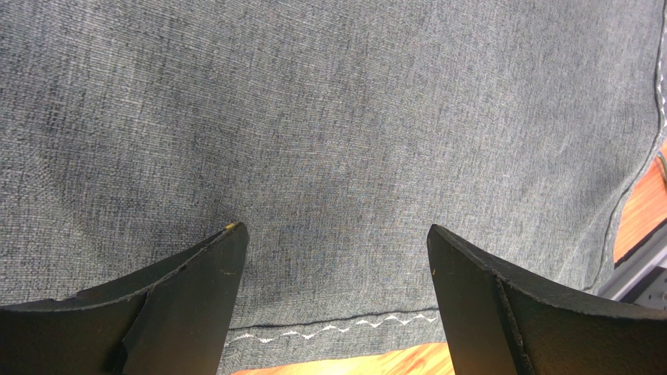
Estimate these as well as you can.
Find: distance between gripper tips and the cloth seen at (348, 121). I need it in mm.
It's 59 millimetres.
